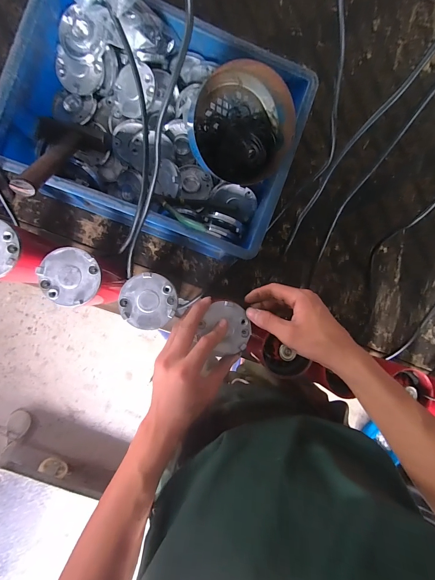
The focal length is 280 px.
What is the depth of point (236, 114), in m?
0.363
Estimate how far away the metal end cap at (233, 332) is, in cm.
37.9
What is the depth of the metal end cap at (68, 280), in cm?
35.9
